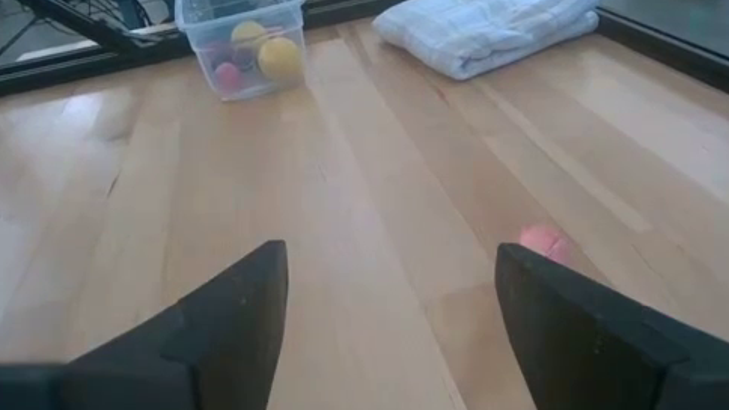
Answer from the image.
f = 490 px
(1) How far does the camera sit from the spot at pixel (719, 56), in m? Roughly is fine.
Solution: ~0.38 metres.
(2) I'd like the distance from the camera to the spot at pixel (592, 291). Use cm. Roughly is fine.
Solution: ~8 centimetres.
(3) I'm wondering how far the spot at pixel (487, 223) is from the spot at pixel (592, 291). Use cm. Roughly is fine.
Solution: ~22 centimetres.
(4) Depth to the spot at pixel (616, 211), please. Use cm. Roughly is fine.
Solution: ~29 centimetres.
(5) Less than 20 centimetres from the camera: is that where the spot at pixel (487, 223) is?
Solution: Nope.
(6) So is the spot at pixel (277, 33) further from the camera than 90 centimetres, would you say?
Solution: Nope.
